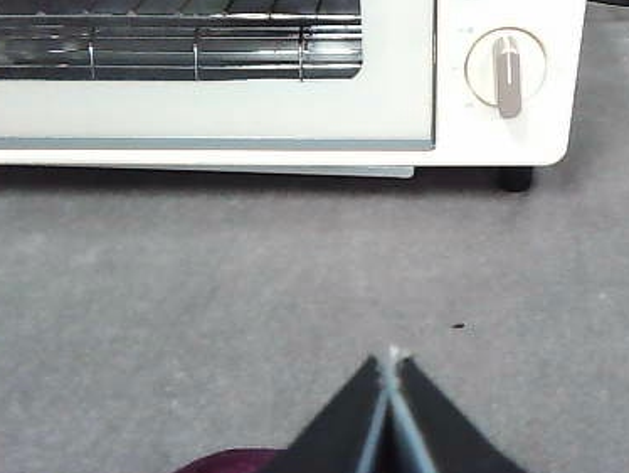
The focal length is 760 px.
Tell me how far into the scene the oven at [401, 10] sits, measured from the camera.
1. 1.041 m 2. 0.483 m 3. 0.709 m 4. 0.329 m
4
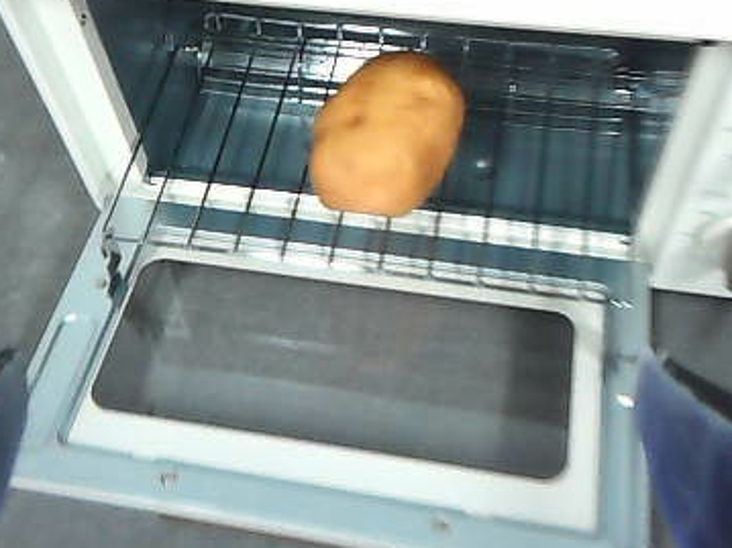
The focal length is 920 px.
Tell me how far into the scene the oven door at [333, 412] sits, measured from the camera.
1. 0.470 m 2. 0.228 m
1
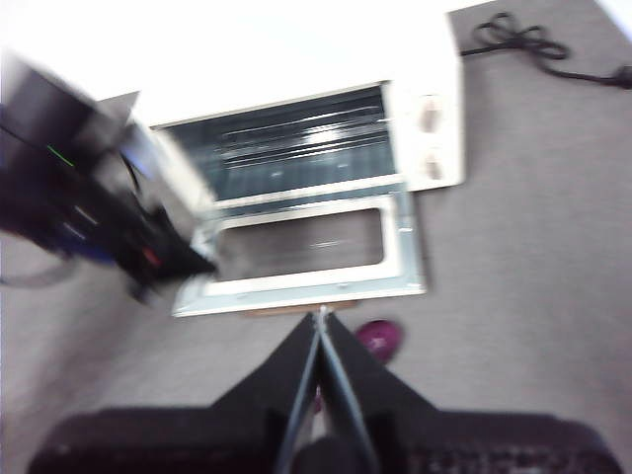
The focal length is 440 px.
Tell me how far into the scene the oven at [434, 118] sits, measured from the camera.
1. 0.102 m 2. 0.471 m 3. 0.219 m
2
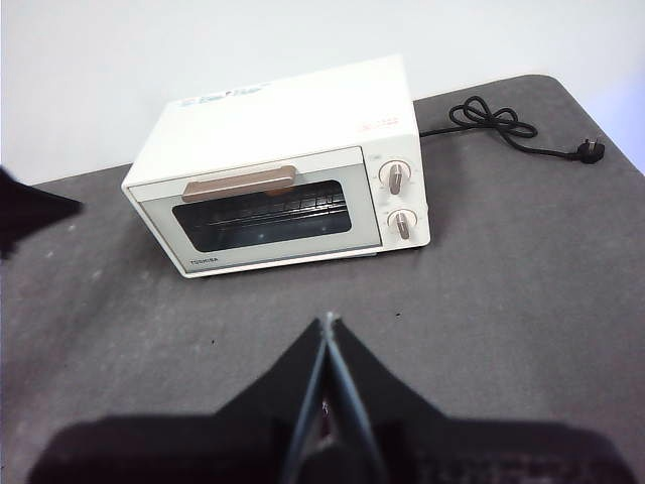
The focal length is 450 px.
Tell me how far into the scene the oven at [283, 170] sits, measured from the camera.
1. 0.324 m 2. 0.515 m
2
